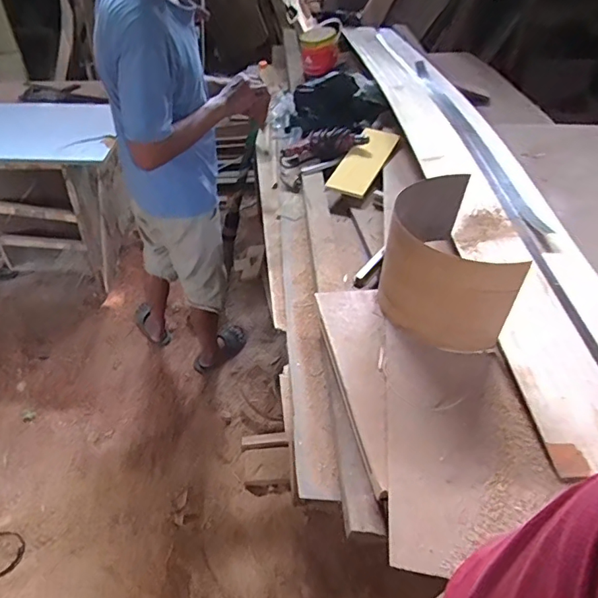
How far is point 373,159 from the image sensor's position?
1.544 metres

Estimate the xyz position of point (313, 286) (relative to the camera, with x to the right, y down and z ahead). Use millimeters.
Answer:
(32, -30, 1222)

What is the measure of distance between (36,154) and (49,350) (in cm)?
83.2

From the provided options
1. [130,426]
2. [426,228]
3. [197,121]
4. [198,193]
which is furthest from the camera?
[130,426]

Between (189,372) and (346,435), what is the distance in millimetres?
1178

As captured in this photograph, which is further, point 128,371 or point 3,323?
point 3,323

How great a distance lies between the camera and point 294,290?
122.2 cm

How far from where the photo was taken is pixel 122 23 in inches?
42.13

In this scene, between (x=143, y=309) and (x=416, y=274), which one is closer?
(x=416, y=274)

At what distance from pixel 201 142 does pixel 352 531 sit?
1.104 metres

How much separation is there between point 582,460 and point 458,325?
29.9 centimetres

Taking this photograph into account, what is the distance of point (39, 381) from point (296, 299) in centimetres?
134.4

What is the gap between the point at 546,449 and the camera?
855mm

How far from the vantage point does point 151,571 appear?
146.3cm

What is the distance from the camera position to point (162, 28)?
1105mm

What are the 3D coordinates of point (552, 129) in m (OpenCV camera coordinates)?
(0.802, -0.542, 1.655)

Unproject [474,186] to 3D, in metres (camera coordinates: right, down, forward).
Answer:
(0.443, -0.287, 1.297)

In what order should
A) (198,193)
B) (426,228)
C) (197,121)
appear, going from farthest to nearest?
(198,193), (197,121), (426,228)

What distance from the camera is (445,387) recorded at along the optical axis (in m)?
0.946

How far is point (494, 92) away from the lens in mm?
2017

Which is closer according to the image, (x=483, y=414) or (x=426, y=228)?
(x=483, y=414)

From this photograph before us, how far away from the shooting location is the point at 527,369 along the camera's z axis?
3.103 feet

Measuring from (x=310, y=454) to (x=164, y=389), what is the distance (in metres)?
1.148
